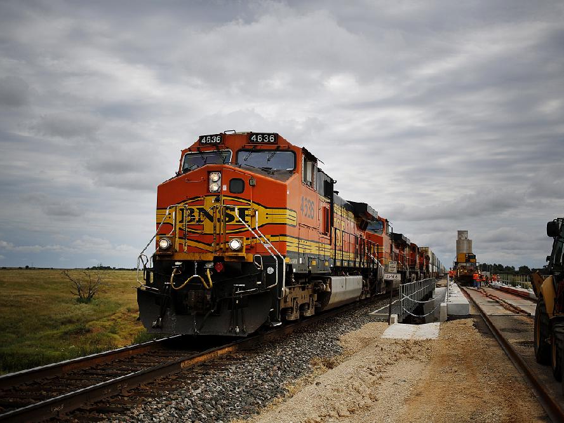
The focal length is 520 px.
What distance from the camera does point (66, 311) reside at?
22.3m

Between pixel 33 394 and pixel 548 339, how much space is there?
782 centimetres

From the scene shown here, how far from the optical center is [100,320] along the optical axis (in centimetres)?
2046

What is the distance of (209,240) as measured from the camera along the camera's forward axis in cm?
1082

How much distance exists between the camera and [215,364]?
28.6 feet

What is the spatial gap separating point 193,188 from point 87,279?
132ft

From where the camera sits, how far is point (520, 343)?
11.6 metres

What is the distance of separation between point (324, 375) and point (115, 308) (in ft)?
57.3

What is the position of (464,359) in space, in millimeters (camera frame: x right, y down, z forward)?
(3499, 2842, 9857)

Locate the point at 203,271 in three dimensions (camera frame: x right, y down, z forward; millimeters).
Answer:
(-1585, 1213, 10434)

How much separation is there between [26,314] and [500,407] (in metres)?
20.1

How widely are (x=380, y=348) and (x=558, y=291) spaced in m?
4.29

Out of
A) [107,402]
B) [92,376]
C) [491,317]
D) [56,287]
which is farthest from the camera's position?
[56,287]

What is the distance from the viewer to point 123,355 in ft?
30.1

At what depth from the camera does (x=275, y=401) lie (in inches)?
290

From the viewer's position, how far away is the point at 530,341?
39.2ft

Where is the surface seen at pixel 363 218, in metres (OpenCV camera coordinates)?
(3.48, 0.29, 21.99)

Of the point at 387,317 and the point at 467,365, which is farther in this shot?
the point at 387,317

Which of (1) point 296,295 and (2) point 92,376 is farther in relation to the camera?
(1) point 296,295

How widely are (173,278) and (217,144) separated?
3.47 metres

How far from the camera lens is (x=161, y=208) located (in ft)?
37.7

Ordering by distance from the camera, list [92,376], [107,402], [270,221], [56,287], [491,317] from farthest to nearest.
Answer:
[56,287] > [491,317] > [270,221] > [92,376] > [107,402]

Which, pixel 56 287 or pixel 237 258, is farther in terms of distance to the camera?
pixel 56 287
